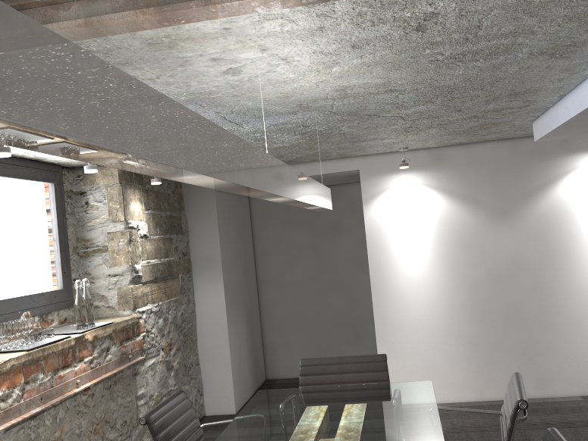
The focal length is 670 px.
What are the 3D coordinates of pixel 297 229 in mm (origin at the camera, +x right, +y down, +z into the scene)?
(40, 102, 7245)

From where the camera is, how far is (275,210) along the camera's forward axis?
7.29 metres

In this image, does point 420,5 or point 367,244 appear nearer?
point 420,5

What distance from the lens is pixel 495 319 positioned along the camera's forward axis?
18.4 feet

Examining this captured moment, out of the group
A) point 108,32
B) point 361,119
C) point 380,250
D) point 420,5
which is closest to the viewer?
point 108,32

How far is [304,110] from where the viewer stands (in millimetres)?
3469

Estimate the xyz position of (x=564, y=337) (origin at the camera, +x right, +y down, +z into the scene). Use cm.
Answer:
(220, 96, 551)

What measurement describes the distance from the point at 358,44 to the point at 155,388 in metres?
3.34

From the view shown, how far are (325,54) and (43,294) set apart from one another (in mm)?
2652

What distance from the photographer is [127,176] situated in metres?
4.80

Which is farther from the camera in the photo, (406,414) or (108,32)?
(406,414)

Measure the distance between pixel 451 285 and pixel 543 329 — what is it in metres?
0.81

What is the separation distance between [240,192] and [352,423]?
4.84ft

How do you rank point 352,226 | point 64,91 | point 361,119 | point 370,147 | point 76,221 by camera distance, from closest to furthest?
point 64,91 < point 361,119 < point 76,221 < point 370,147 < point 352,226

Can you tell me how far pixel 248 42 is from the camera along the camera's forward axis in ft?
7.20

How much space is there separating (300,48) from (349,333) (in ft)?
17.0

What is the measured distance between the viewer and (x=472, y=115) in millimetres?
4172

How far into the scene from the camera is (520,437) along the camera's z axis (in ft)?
15.1

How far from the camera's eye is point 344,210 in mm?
7170

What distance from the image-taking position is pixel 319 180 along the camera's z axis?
6.48 meters

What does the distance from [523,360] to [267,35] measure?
431 cm

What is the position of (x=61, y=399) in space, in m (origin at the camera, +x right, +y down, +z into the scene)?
(-1.20, 0.92, 3.45)

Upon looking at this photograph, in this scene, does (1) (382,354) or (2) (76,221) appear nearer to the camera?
(1) (382,354)
